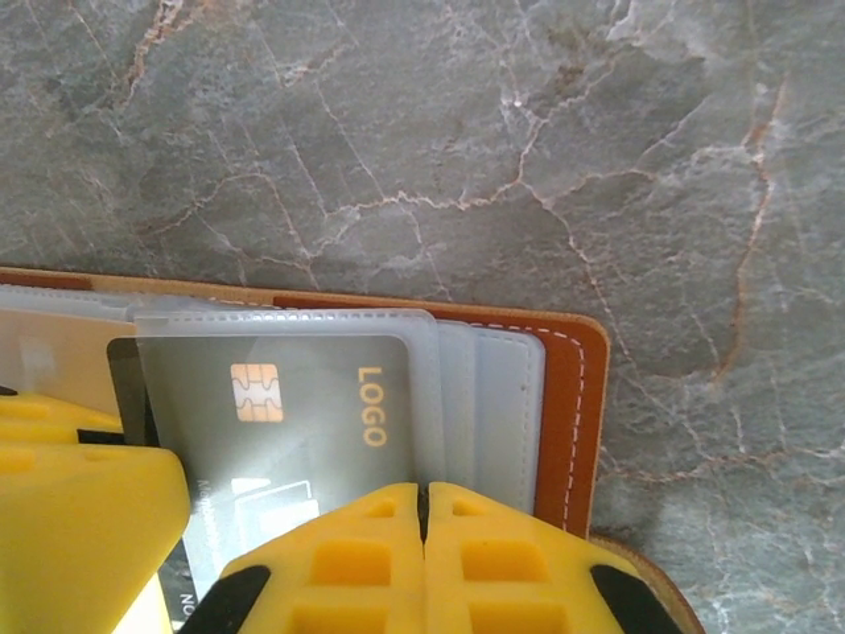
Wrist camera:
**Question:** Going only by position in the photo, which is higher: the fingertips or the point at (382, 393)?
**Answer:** the point at (382, 393)

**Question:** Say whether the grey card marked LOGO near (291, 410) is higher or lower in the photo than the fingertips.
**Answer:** higher

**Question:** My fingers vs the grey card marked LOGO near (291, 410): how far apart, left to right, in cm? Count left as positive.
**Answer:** 2.5

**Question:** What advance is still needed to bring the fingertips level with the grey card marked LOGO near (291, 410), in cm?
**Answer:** 0.6

